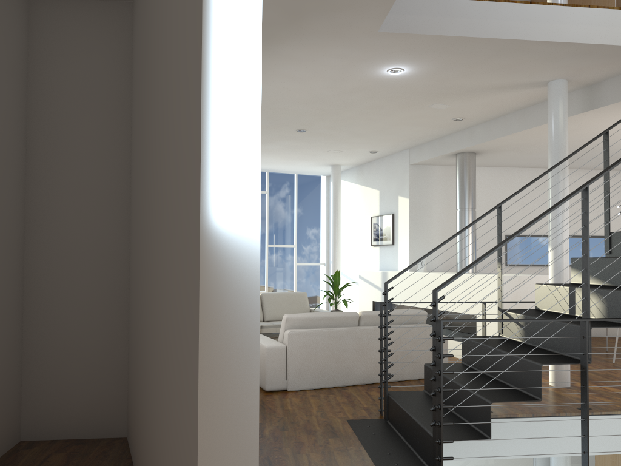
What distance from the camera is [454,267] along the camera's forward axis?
6.87 meters

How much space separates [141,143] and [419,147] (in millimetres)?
4777

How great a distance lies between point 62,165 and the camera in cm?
293

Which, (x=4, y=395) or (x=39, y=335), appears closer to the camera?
(x=4, y=395)

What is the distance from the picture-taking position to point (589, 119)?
4.64m

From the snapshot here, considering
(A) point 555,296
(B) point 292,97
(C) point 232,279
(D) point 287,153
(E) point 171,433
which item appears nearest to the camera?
(C) point 232,279

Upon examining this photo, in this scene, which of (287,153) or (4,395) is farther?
(287,153)

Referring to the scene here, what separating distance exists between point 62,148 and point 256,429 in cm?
234

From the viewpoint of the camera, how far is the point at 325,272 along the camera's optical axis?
354 inches

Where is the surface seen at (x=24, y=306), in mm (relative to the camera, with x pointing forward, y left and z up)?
(2890, 1537, -320)

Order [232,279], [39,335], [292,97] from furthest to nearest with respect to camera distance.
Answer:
[292,97], [39,335], [232,279]

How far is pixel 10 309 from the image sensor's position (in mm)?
2733

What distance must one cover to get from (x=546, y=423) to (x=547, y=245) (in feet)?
13.7

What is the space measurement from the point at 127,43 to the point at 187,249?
2.17 metres

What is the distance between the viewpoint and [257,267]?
119 centimetres

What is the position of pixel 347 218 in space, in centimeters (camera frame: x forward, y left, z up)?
(839, -58, 45)

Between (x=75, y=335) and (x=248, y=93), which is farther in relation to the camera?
(x=75, y=335)

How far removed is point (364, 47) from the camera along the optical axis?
11.9 feet

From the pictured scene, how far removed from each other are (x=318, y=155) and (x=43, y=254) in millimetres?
4837

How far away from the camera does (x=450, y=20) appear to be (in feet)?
11.2

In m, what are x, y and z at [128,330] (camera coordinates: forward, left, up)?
(2.93, 0.99, -0.45)

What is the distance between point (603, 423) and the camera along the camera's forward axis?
11.4ft

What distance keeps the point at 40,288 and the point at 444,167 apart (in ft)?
17.2
